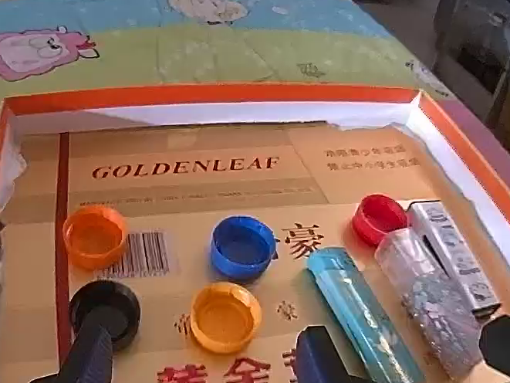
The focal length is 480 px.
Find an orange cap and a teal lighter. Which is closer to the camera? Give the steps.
Orange cap: pixel (95, 235), depth ≈ 22.7 cm
Teal lighter: pixel (359, 318), depth ≈ 20.4 cm
Compare the depths: 20.4 < 22.7
Closer: teal lighter
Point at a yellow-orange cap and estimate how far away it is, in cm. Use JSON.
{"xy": [226, 316], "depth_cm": 20.8}
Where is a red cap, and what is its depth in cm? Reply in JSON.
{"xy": [380, 219], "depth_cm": 26.1}
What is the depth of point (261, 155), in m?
0.300
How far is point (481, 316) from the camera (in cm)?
22.2
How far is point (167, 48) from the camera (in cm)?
40.3
